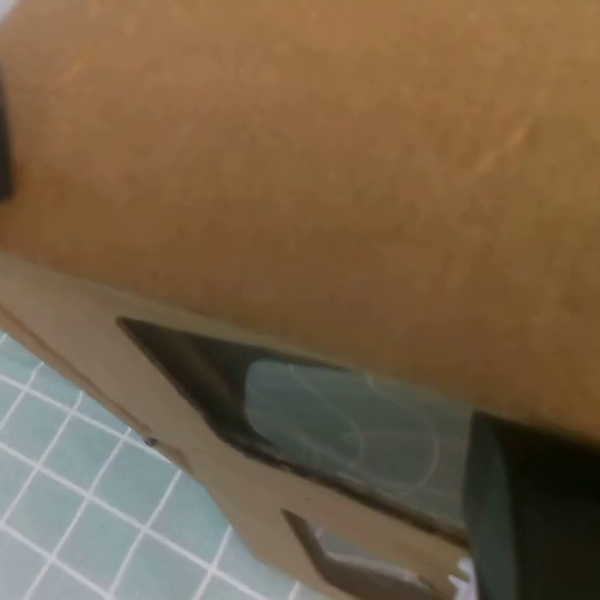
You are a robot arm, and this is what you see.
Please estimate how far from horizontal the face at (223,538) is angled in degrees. 0
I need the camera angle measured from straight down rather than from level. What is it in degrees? 39
